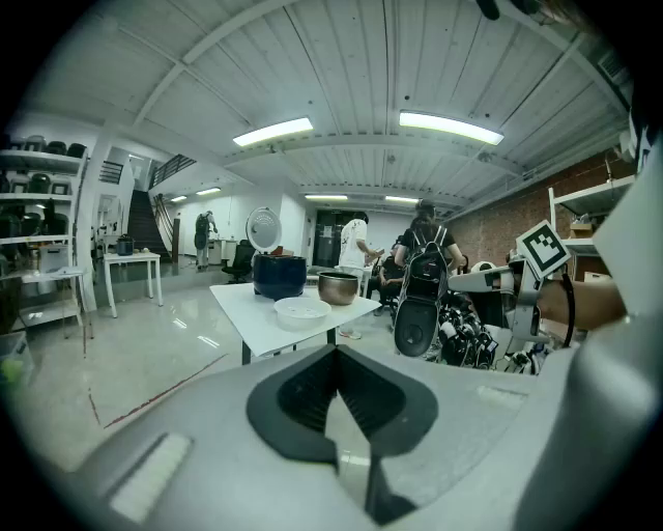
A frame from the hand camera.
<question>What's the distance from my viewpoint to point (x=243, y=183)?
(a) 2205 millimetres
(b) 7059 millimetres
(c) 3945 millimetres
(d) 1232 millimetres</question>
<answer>c</answer>
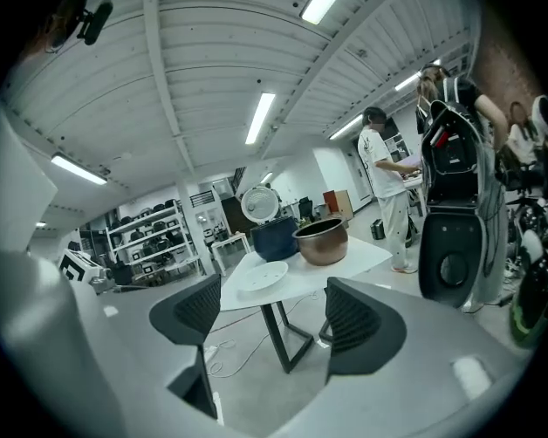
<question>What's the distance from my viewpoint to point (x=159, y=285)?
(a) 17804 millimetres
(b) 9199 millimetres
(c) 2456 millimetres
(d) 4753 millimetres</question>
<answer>c</answer>
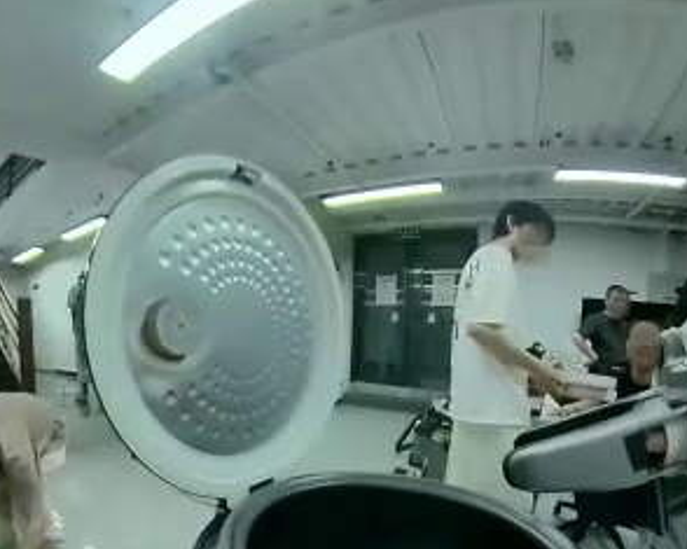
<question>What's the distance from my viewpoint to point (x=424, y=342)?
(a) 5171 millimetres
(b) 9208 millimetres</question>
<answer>a</answer>
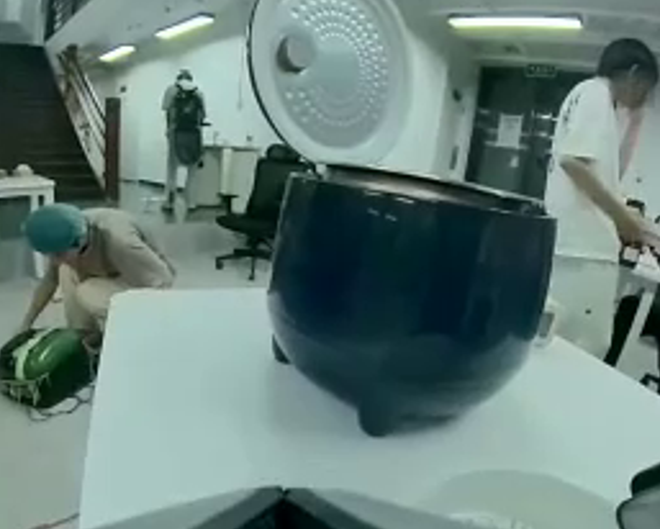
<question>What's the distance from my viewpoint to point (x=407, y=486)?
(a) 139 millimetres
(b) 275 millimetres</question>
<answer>b</answer>
